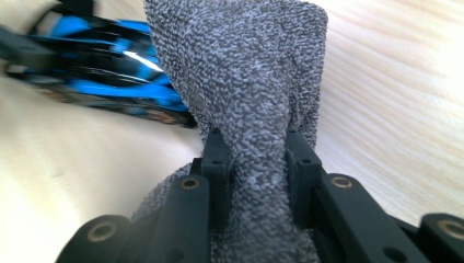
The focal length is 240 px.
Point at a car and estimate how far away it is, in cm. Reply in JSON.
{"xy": [94, 68], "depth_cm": 14.5}
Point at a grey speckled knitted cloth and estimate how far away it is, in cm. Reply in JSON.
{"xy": [241, 47], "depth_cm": 9.0}
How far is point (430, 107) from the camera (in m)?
0.14
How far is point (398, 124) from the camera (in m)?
0.14
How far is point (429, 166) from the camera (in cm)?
12.4
